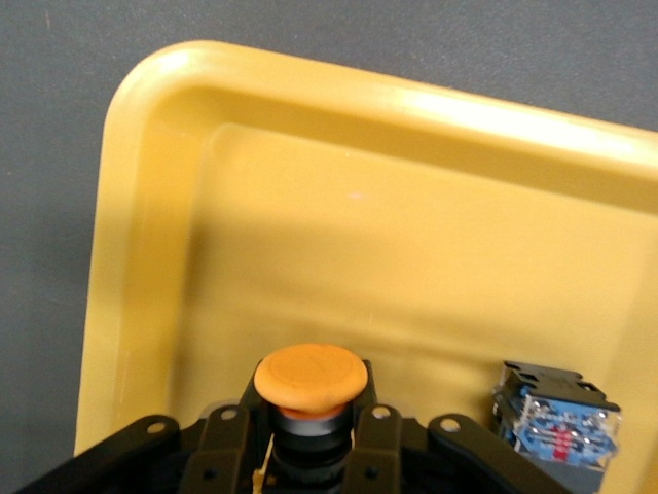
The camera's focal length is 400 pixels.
Prompt: how far away is the surface at 413,200 from the camera in this shot
Give it in centimeters. No need to be exact. Return JSON.
Response: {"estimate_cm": 16}

Prompt: Estimate depth: the surface at 503,174. Give it in centimeters. No need to be exact. Return JSON.
Response: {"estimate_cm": 15}

Prompt: If I'm looking through this camera, how far away is the surface at 37,35? Give it in centimeters. No need to be exact. Return JSON.
Response: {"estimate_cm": 17}

Prompt: If I'm looking through this camera, how far away is the surface at 13,281? Give it in centimeters. No need to be exact. Return JSON.
Response: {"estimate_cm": 19}

